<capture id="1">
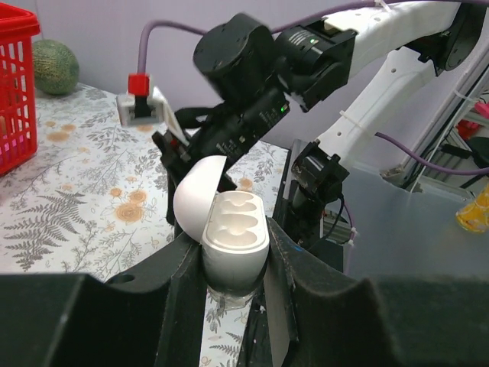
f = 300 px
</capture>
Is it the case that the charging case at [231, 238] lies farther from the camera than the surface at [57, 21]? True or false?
false
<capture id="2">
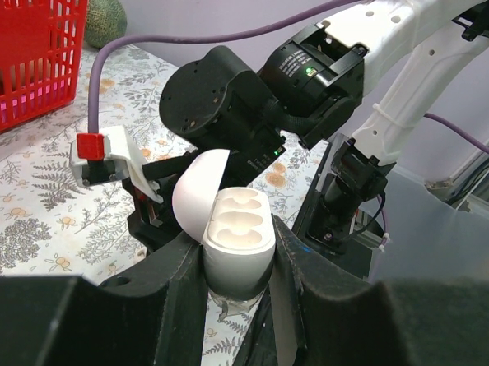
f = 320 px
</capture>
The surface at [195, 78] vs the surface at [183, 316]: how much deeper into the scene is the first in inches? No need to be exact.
The surface at [195, 78] is 6 in farther back.
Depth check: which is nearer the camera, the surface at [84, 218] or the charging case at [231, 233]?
Looks like the charging case at [231, 233].
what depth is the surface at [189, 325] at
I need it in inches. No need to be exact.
Approximately 3 in.
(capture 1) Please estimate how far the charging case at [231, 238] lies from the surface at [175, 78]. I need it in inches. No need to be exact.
Roughly 30 in.
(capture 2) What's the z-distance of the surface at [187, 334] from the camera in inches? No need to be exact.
The depth is 3 in.
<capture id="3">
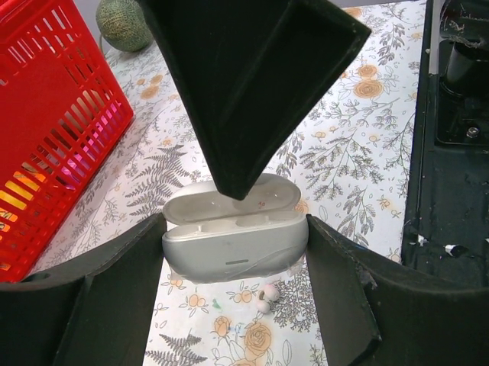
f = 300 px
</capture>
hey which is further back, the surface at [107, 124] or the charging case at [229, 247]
The surface at [107, 124] lies farther out.
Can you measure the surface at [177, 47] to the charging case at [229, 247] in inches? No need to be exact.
I'd say 3 in.
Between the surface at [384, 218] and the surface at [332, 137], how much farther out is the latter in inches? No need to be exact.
3 in behind.
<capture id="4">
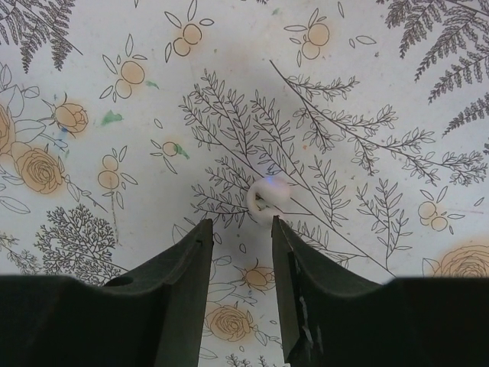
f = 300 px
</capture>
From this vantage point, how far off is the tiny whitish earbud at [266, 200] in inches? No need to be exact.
I'd estimate 6 in.
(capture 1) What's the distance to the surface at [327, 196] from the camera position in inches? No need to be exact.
20 in, roughly.
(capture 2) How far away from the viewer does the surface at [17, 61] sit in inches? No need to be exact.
17 in.
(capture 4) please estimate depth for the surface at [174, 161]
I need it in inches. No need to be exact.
Close to 6 in.
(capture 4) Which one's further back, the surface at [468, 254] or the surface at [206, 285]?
The surface at [468, 254] is further.
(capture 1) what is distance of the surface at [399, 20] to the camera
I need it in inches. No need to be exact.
Somewhere near 13 in.
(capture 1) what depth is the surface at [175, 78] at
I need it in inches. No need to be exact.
31 in, roughly.
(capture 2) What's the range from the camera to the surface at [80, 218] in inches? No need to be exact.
About 17 in from the camera.
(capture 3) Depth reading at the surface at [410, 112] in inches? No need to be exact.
15 in from the camera.
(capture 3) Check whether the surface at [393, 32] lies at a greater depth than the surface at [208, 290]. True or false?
true
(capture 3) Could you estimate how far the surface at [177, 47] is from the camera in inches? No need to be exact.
It's about 4 in away.
